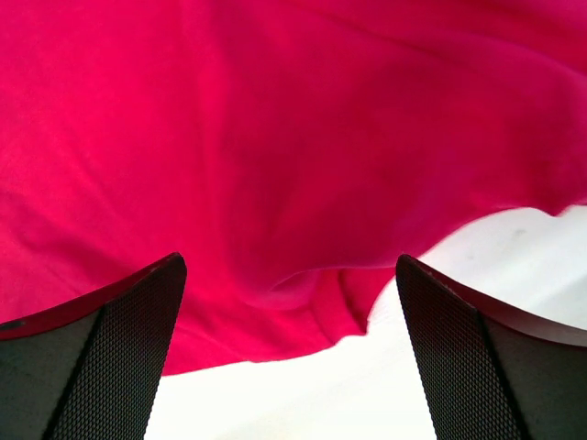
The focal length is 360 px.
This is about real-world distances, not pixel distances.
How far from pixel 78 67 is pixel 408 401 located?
28.1 centimetres

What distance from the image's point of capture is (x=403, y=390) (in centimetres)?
24.3

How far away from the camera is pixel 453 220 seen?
0.635 feet

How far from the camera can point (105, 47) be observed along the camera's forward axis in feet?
0.55

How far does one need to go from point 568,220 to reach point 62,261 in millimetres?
288

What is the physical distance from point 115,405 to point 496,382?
0.310 ft

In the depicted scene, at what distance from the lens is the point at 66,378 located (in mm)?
74

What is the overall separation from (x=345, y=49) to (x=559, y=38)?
9.6 cm

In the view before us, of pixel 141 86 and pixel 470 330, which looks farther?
pixel 141 86

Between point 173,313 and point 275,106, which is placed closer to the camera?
point 173,313

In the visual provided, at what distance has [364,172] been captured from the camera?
0.612 ft

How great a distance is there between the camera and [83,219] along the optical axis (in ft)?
0.66

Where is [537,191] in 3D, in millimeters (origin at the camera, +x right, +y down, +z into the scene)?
(126, -15, 184)

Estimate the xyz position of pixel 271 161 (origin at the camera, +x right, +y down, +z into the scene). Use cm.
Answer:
(-1.2, -3.0, 18.5)

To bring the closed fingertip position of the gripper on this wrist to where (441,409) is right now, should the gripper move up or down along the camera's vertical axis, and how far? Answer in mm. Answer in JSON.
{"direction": "down", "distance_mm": 39}

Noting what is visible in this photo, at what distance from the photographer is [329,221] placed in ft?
0.64

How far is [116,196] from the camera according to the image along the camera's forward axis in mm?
195

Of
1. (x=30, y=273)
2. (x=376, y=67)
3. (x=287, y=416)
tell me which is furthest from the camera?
(x=287, y=416)

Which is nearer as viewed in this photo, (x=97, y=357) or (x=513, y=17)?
(x=97, y=357)

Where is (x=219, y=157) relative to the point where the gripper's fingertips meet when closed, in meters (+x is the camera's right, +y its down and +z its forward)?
(-0.036, -0.050, 0.035)

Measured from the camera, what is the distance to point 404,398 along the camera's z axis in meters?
0.24

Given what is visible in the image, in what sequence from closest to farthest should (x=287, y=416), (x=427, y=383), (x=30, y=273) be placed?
(x=427, y=383), (x=30, y=273), (x=287, y=416)

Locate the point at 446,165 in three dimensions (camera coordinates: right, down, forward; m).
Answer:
(0.078, -0.028, 0.184)

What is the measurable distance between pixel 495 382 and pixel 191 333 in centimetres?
18.9

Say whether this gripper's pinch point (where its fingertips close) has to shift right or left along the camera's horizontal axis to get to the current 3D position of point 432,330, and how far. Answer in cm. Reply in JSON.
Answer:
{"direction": "right", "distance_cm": 4.6}

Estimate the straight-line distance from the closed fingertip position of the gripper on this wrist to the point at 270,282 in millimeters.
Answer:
62

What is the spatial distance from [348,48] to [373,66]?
14 mm
